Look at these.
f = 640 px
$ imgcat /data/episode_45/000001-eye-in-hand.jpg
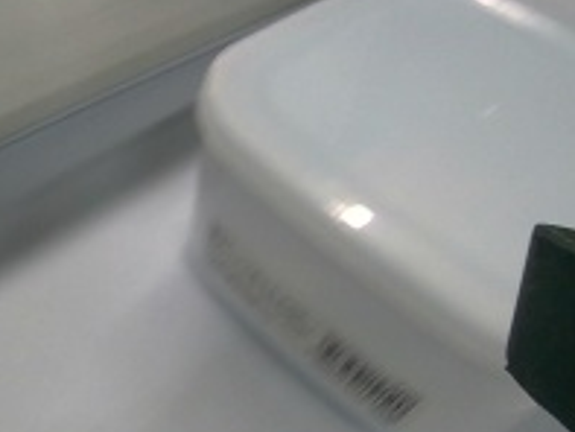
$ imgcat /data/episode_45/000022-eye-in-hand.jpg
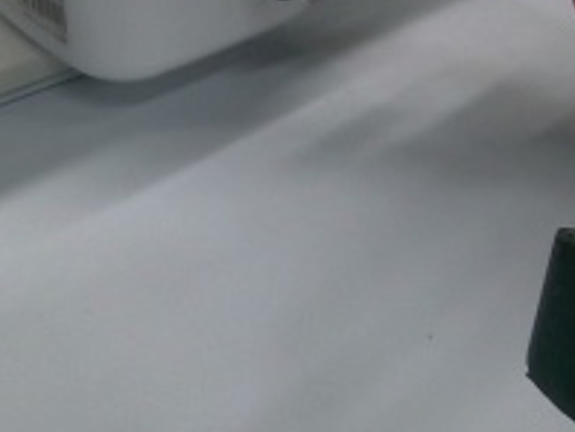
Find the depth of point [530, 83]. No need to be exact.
About 30 cm
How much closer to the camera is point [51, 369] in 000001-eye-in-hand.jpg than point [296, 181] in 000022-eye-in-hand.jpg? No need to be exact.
7 cm
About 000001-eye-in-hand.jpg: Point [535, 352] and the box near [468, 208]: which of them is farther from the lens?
The box near [468, 208]
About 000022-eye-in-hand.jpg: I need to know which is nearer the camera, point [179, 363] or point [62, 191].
Point [179, 363]
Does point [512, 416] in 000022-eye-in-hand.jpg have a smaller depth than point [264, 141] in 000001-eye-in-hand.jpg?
No
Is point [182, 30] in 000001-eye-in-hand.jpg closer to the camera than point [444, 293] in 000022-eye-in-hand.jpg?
No
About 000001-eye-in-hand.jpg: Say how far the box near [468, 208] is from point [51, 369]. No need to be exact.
About 12 cm
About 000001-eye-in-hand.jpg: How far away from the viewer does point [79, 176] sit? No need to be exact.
About 21 cm
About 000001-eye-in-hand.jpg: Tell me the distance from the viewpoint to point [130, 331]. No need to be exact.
About 17 cm
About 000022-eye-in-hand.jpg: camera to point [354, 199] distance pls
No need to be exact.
About 23 cm
